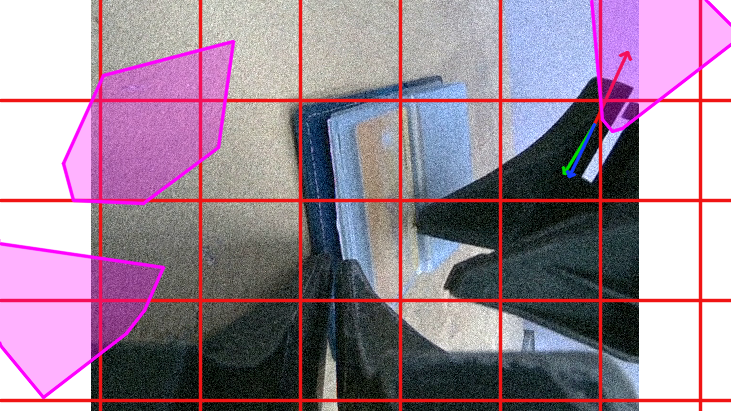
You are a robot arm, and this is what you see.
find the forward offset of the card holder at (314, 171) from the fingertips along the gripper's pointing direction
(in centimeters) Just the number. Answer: 2.4
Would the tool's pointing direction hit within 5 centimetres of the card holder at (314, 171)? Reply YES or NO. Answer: YES
